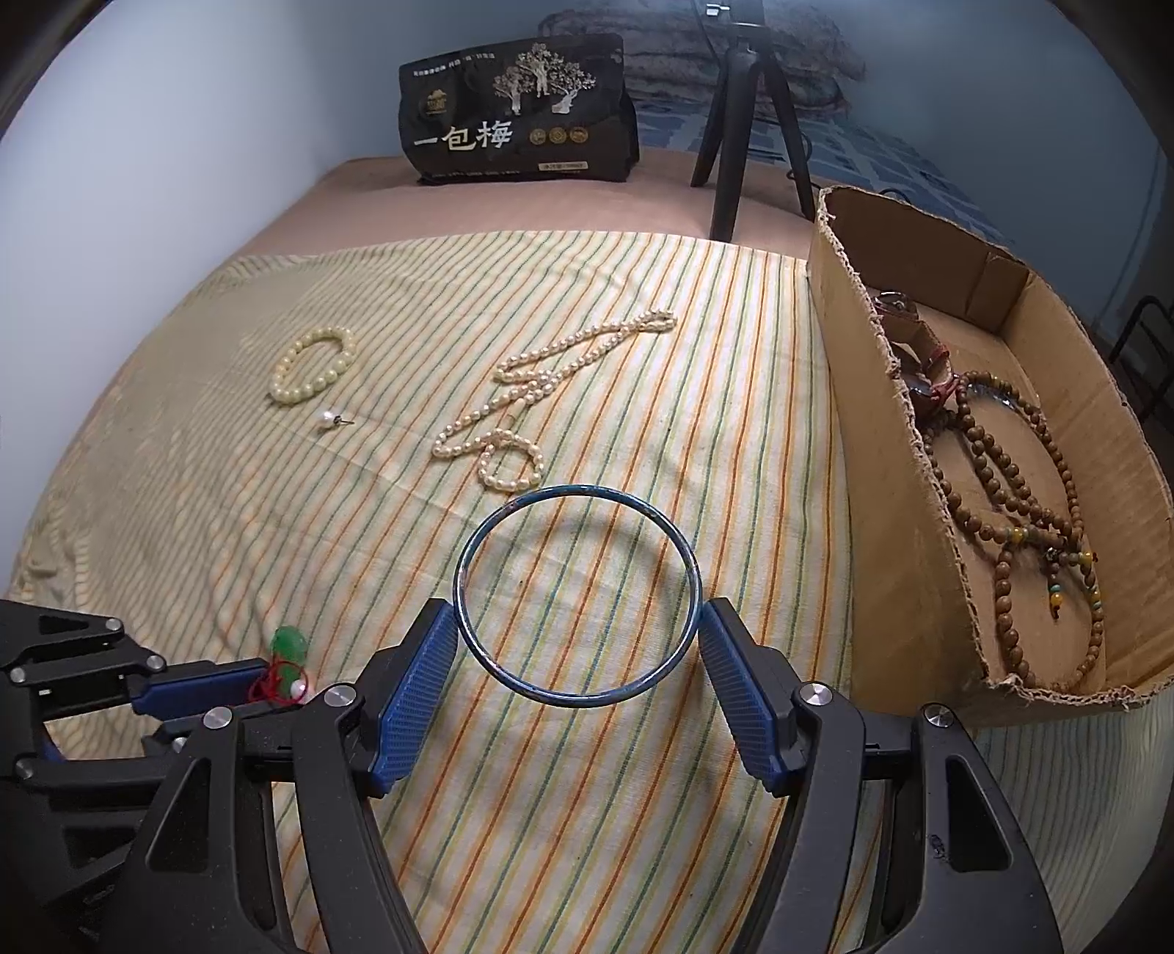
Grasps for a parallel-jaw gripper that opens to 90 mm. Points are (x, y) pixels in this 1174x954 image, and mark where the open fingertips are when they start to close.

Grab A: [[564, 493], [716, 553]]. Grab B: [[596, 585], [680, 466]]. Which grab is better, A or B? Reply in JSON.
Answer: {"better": "B", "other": "finger_hits_object"}

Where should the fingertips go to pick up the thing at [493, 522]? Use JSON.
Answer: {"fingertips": [[597, 542], [624, 477]]}

